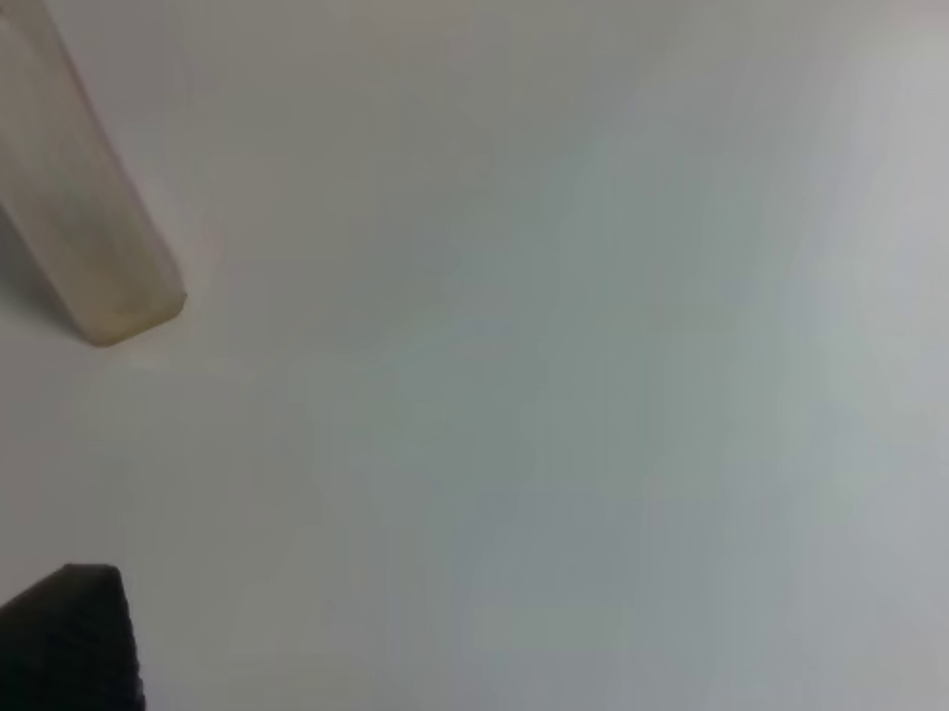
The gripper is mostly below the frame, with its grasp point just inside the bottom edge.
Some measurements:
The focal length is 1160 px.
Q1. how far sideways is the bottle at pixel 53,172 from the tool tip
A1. Close to 20.6 cm left.

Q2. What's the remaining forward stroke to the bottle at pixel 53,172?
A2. Roughly 33.9 cm.

